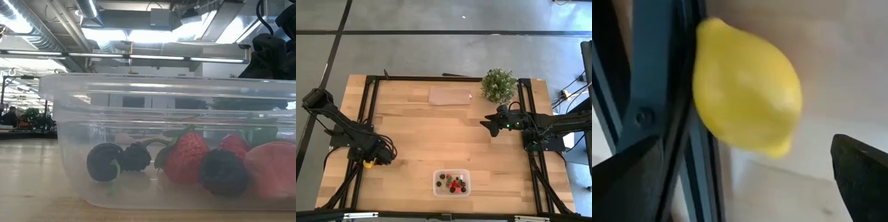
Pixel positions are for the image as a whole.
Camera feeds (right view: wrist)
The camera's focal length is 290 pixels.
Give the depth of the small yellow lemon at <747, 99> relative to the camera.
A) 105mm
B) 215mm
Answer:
A) 105mm
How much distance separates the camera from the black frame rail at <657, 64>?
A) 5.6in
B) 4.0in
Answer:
B) 4.0in
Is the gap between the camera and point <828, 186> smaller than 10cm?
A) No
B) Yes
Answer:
A) No
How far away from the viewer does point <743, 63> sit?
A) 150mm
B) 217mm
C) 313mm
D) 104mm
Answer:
D) 104mm
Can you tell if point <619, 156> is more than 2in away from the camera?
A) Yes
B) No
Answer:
A) Yes
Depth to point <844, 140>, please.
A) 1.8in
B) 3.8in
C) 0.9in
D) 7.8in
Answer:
B) 3.8in
